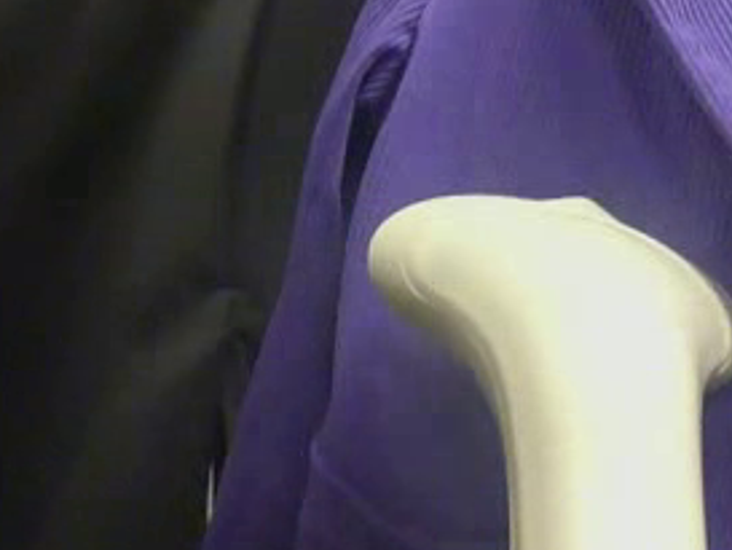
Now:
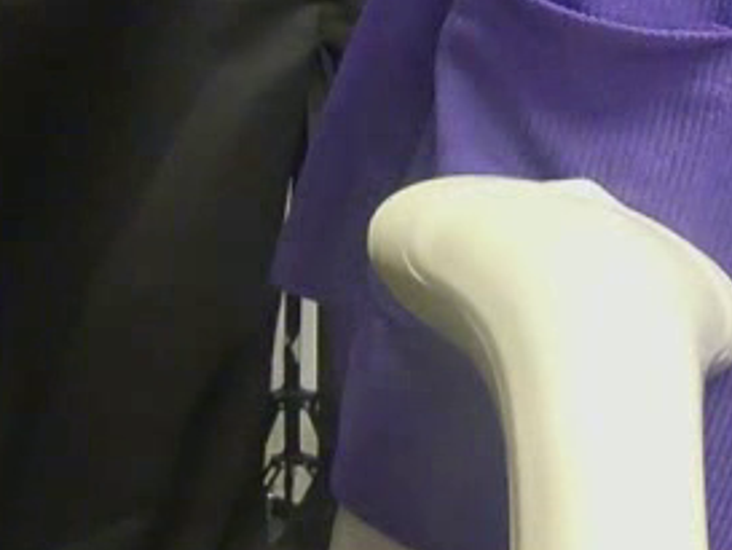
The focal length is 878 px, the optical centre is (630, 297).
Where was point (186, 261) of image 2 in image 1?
[114, 537]
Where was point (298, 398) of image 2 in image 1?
out of view
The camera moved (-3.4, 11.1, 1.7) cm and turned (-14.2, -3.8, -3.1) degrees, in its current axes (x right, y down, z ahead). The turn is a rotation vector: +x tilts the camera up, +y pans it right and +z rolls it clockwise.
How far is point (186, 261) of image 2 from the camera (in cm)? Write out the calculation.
In image 1: (114, 537)
Lens distortion: too large to triangulate
Depth by eye ~ 92.0 cm
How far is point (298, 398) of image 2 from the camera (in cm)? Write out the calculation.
In image 1: out of view, so can't triangulate
Depth by eye ~ 109.3 cm
